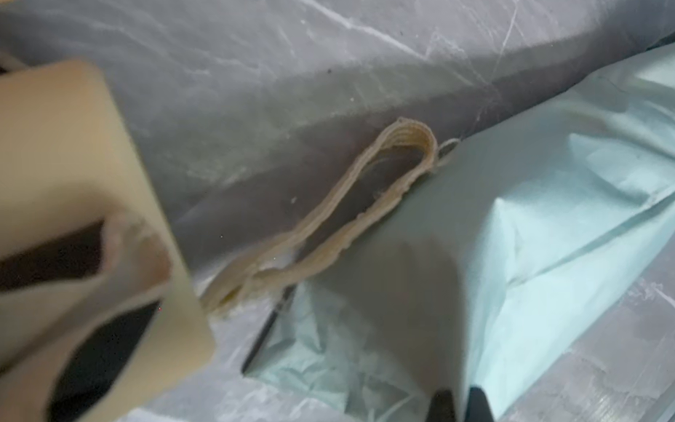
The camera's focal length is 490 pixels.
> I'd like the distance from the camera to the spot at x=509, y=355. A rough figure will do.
11 centimetres
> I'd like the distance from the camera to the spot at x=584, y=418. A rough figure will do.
23 centimetres
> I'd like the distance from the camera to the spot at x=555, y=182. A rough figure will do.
12 centimetres
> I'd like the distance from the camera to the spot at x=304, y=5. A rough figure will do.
12 centimetres
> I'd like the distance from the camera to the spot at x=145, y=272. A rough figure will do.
8 centimetres
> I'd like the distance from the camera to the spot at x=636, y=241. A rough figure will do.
13 centimetres
